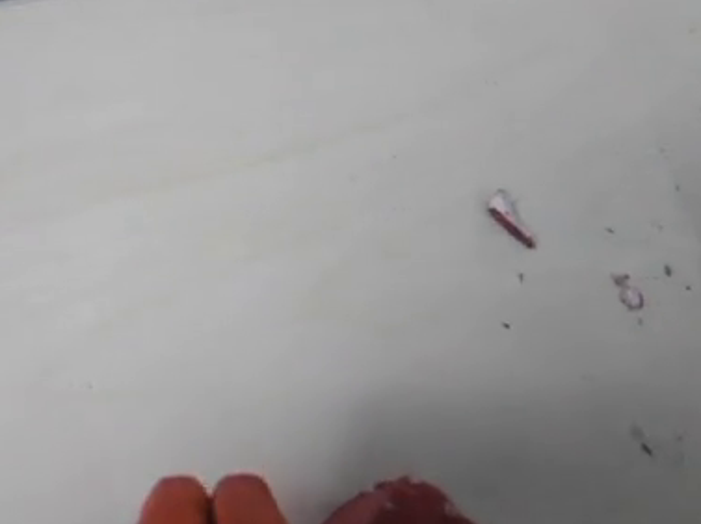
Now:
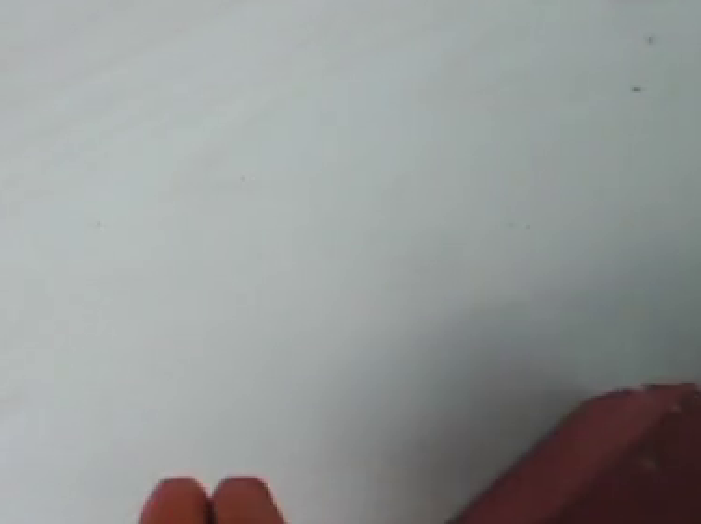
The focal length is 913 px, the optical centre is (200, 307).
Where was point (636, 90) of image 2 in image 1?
[507, 326]
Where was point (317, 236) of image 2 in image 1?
[174, 455]
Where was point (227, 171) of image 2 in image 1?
[81, 374]
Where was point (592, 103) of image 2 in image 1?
[463, 335]
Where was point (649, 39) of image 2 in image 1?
[520, 276]
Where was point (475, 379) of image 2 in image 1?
out of view
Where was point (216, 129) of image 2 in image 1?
[73, 326]
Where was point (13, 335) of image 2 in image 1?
out of view
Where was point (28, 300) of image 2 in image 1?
out of view
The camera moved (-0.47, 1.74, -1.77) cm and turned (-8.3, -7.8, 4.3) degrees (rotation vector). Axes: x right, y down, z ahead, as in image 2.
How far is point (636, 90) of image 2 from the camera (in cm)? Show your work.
Match in image 1: (507, 326)
Lens distortion: small
With the camera's turn undone = (507, 326) rotated by (8.3, 7.8, -4.3) degrees = (652, 161)
Parallax in y = 161 - 90 = 71 px
Pixels from centre = 161 - 307 = -146 px
Depth = (focal length * move down - pixels from centre * move ahead) / parallax = (913 * 1.74 - (-146) * (-1.77)) / 71 = (1588.62 - 258.42) / 71 = 1330.2 / 71 = 18.7 cm
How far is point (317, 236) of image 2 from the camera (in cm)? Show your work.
Match in image 1: (174, 455)
Lens distortion: small
With the camera's turn undone = (174, 455) rotated by (8.3, 7.8, -4.3) degrees = (304, 319)
Parallax in y = 319 - 236 = 83 px
Pixels from centre = 319 - 307 = 12 px
Depth = (focal length * move down - pixels from centre * move ahead) / parallax = (913 * 1.74 - 12 * (-1.77)) / 83 = (1588.62 - (-21.24)) / 83 = 1609.86 / 83 = 19.4 cm
